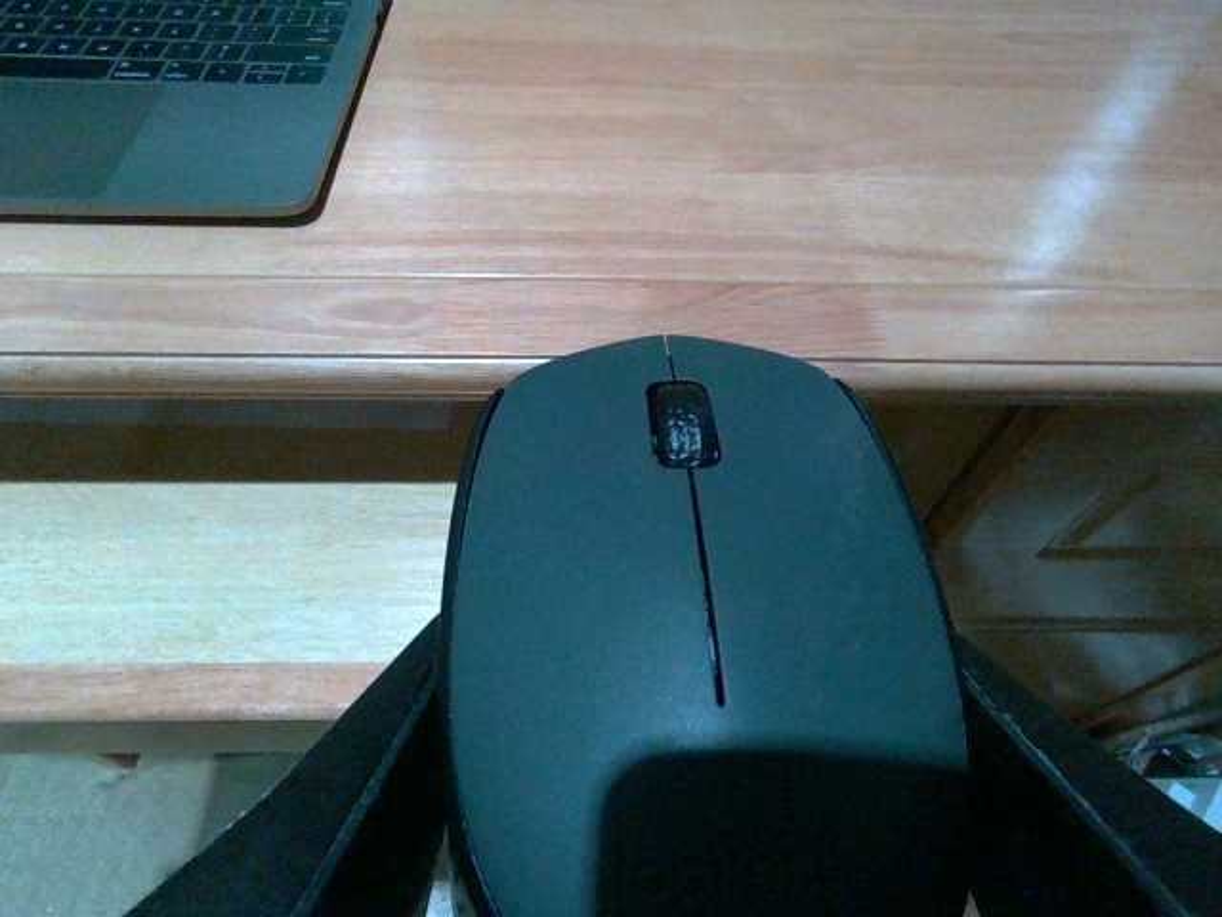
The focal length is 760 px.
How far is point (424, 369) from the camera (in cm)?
21.9
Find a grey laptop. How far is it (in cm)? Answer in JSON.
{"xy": [222, 94], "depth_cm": 29.9}
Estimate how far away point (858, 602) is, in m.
0.081
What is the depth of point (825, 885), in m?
0.068
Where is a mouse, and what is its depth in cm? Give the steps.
Location: (701, 702)
Edges: (442, 625), (948, 625)
Size in the image = 948 − 442 = 506 px
Actual size ≈ 5.4 cm
Depth = focal length × actual size / size in the image = 760 × 5.4 / 506 = 8.1 cm
